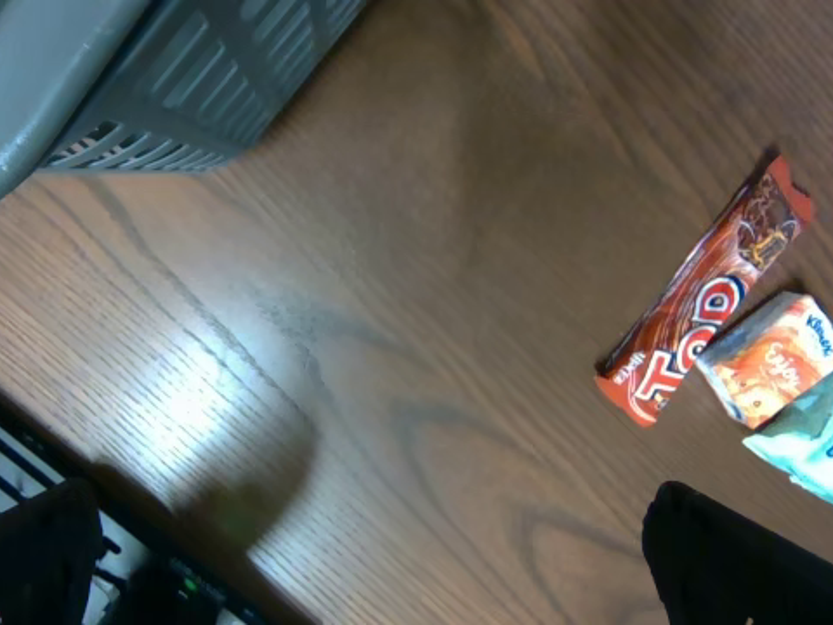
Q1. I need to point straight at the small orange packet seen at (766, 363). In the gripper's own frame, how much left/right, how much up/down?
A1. right 23.7 centimeters; down 10.2 centimeters

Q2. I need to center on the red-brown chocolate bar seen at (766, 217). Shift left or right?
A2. right

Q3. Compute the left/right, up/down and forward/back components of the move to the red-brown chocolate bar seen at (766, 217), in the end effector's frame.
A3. right 23.8 centimeters; down 2.4 centimeters; forward 25.7 centimeters

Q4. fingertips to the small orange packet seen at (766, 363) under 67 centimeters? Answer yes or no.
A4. yes

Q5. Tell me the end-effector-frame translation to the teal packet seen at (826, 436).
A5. right 27.5 centimeters; down 14.2 centimeters; forward 19.9 centimeters

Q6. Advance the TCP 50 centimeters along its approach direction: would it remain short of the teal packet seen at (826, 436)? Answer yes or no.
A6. no

